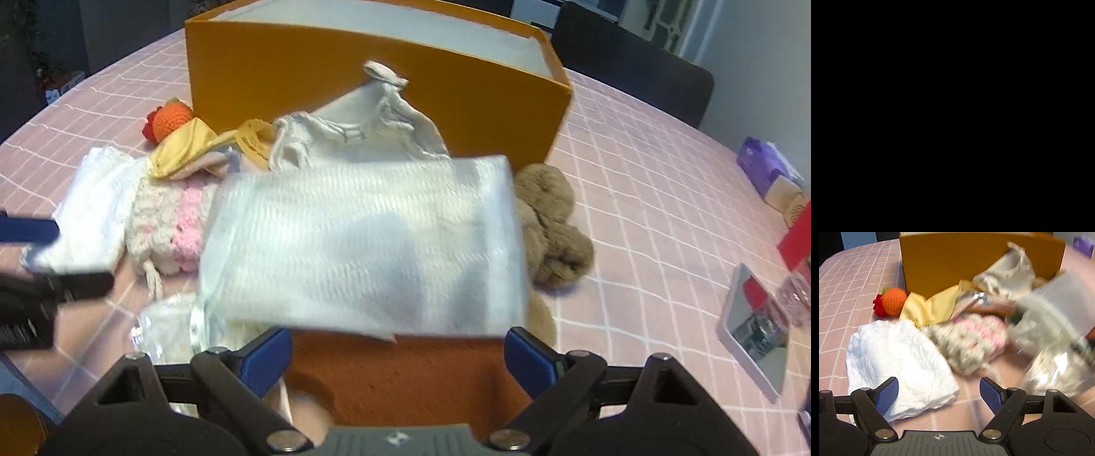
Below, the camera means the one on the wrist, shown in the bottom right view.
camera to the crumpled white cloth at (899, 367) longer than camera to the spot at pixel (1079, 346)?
Yes
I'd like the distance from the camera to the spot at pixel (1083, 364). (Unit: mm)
About 142 mm
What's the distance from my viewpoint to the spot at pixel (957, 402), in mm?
About 173 mm
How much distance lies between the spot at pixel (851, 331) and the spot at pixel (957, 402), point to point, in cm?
About 18.3 cm
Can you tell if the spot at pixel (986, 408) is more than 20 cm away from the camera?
No
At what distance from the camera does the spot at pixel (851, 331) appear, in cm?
About 23.5 cm
